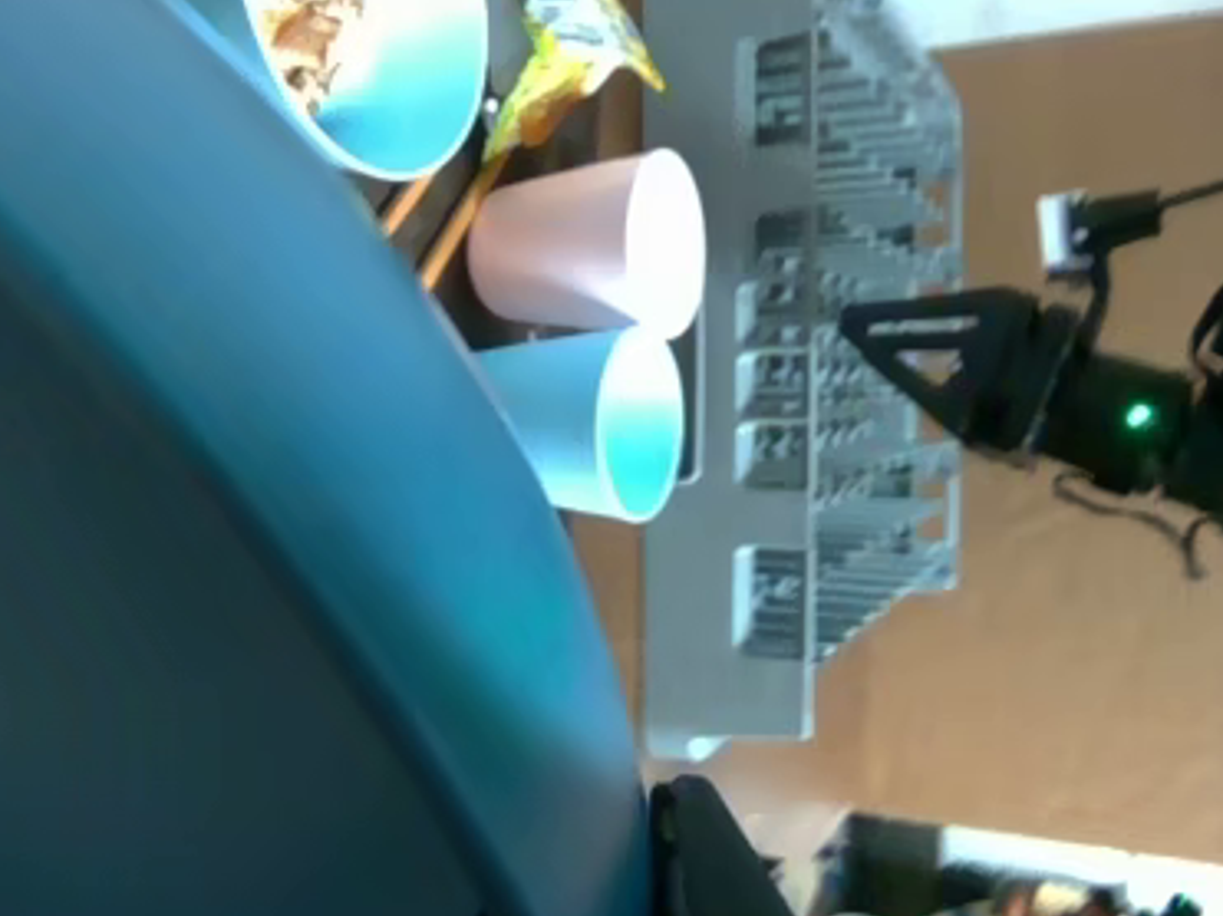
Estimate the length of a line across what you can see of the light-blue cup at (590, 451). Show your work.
Actual size ≈ 6.9 cm
Edge pixels: (575, 339), (600, 515)
Apparent size = √((600 − 575)² + (515 − 339)²) = 178 px
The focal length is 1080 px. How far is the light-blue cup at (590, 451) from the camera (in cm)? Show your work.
Distance from the camera = focal length × actual size ÷ apparent size = 1080 × 6.9 ÷ 178 = 41.9 cm
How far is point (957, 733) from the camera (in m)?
1.117
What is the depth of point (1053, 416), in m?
0.474
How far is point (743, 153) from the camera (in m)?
0.597
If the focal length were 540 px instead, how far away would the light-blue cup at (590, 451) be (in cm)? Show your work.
Distance from the camera = focal length × actual size ÷ apparent size = 540 × 6.9 ÷ 178 = 20.9 cm
